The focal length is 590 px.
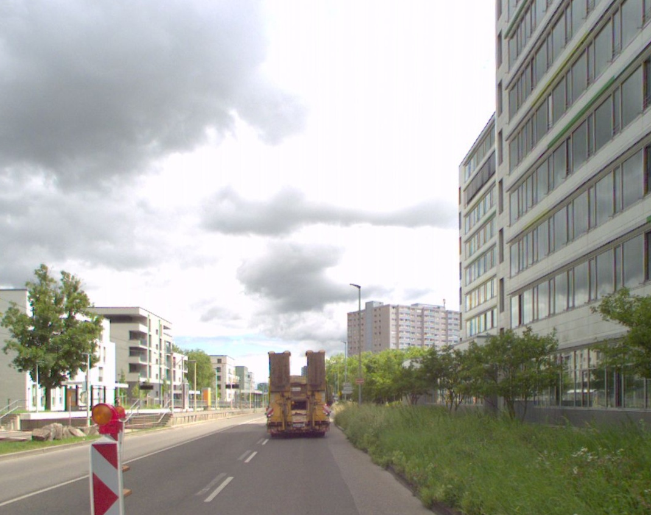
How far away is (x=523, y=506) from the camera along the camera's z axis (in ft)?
16.0

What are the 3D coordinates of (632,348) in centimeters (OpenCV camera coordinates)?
(584, 174, 1130)

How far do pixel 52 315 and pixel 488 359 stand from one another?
4469 centimetres

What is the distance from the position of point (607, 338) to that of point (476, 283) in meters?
62.1

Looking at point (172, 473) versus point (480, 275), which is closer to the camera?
point (172, 473)

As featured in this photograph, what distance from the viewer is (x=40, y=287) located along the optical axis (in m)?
52.8

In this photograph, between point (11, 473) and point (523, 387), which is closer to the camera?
point (11, 473)

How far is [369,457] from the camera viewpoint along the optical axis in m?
14.6

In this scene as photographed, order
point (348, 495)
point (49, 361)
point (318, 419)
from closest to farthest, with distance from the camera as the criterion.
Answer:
point (348, 495)
point (318, 419)
point (49, 361)

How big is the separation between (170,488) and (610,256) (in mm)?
22083

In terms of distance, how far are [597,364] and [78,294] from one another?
51266mm

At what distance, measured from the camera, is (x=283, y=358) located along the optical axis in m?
22.8

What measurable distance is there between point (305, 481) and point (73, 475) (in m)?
5.53

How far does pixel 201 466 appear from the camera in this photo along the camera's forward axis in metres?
13.5

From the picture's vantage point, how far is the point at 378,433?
14991 mm

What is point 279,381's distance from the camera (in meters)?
22.7

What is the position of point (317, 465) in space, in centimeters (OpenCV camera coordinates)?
(-18, 482, 1333)

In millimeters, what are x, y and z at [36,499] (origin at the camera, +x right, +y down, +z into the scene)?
(-4769, 3879, 9003)

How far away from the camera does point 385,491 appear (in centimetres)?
906

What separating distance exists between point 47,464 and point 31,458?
269cm

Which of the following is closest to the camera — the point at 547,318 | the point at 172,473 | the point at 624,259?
the point at 172,473

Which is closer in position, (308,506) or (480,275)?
(308,506)

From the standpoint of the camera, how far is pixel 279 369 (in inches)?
896
